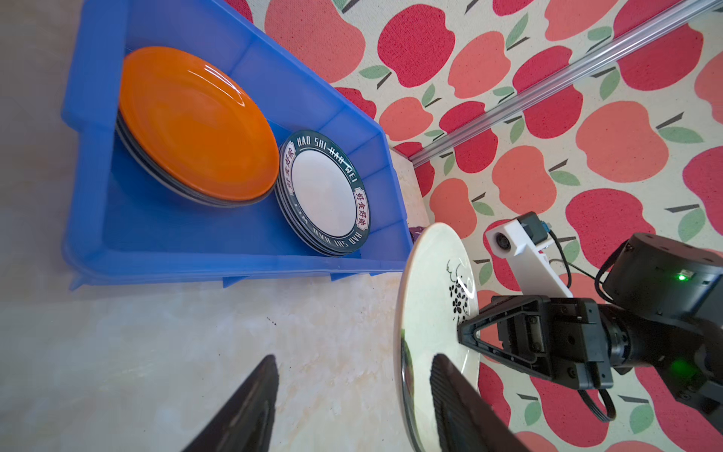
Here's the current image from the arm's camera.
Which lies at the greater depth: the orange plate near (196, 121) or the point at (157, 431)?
That would be the orange plate near (196, 121).
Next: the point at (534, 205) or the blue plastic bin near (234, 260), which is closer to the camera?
The blue plastic bin near (234, 260) is in front.
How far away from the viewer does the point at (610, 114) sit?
61.0 centimetres or so.
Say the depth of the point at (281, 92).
Looks like 32.9 centimetres.
